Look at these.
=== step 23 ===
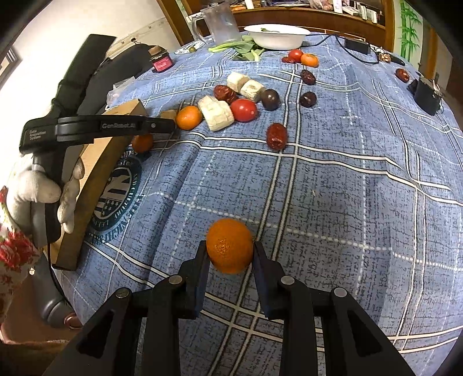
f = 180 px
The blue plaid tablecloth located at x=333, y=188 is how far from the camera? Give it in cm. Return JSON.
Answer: {"estimate_cm": 13.5}
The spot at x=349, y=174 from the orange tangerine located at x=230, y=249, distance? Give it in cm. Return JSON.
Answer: {"estimate_cm": 12.6}
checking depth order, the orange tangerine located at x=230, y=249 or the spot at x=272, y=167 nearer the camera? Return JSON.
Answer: {"estimate": "orange tangerine located at x=230, y=249"}
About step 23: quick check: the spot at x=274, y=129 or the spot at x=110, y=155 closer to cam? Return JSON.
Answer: {"estimate": "spot at x=274, y=129"}
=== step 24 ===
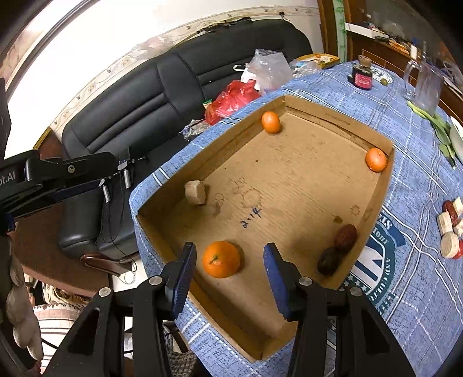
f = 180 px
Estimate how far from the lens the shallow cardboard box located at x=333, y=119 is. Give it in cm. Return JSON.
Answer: {"estimate_cm": 22.0}
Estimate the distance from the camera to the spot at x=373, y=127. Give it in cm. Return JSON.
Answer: {"estimate_cm": 21.7}
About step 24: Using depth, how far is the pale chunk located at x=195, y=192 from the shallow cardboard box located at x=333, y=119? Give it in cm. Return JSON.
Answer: {"estimate_cm": 23.1}
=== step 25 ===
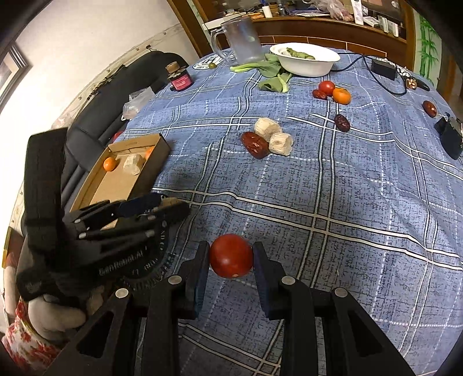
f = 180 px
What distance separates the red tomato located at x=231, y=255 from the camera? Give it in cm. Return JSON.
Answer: {"estimate_cm": 10.5}
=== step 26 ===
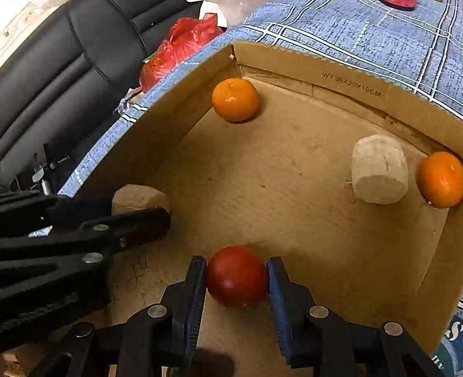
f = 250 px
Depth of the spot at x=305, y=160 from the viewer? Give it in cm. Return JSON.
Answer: {"estimate_cm": 15.4}
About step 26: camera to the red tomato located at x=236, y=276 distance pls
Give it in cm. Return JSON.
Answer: {"estimate_cm": 10.6}
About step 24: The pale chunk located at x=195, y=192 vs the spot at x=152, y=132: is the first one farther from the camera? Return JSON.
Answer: {"estimate": false}
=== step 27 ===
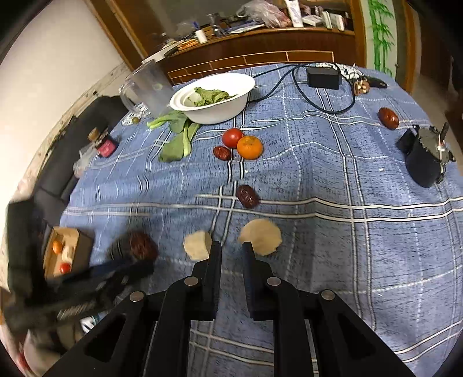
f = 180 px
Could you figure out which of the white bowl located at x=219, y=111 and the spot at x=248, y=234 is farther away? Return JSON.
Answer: {"estimate": "white bowl located at x=219, y=111"}
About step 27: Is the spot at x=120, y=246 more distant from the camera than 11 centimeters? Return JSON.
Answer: {"estimate": true}
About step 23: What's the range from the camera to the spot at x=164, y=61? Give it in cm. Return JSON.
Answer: {"estimate_cm": 37.9}
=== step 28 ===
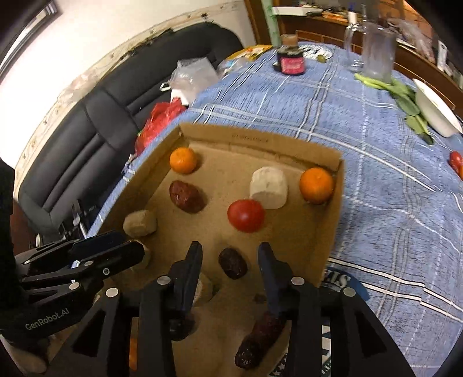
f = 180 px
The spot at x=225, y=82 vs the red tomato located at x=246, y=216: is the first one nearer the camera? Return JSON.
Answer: {"estimate": false}
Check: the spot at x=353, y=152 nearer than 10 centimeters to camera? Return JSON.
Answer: {"estimate": false}
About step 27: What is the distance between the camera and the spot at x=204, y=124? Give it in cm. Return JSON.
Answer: {"estimate_cm": 30.1}
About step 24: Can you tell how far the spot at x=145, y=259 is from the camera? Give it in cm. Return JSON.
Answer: {"estimate_cm": 21.1}
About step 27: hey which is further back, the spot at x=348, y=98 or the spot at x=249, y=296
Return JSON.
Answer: {"estimate": "spot at x=348, y=98"}
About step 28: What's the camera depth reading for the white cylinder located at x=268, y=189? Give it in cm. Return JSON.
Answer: {"estimate_cm": 14.4}
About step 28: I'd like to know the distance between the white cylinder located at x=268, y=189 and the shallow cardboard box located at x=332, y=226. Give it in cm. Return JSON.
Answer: {"estimate_cm": 6.0}
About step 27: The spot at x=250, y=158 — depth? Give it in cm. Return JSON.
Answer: {"estimate_cm": 22.1}
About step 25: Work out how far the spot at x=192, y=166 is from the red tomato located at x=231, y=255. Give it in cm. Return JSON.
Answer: {"estimate_cm": 17.4}
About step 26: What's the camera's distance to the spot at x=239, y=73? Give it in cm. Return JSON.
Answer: {"estimate_cm": 20.2}
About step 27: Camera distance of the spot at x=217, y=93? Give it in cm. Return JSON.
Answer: {"estimate_cm": 28.1}
